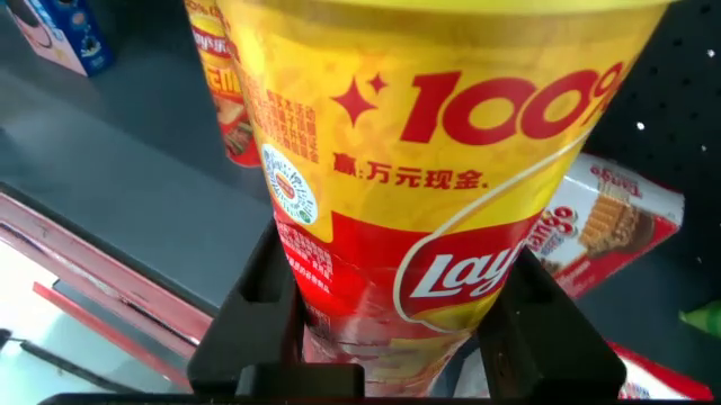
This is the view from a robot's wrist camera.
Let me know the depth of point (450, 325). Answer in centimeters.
I'd say 8.1 cm.
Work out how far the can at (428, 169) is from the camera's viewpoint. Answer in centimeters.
Depth: 5.0 cm.
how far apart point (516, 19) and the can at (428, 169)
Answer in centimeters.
Estimated: 2.0 cm.
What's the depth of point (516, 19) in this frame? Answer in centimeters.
3.8 cm or so.
